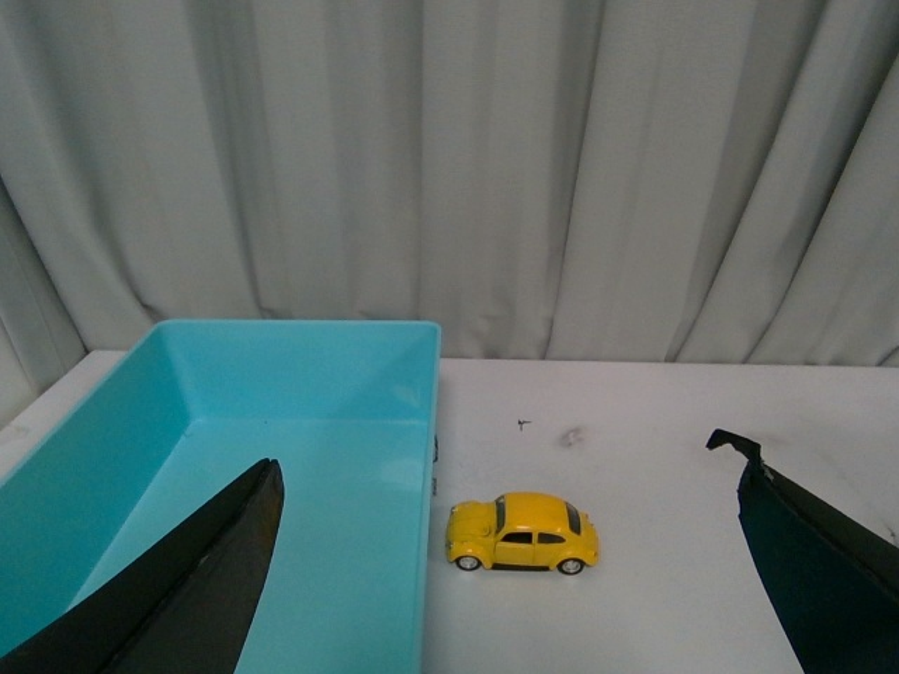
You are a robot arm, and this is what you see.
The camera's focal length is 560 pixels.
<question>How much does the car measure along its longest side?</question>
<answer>I'd put the car at 4.0 inches.</answer>
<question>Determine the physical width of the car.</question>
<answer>That'd be about 2.0 inches.</answer>
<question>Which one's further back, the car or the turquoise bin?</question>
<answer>The farther one is the turquoise bin.</answer>
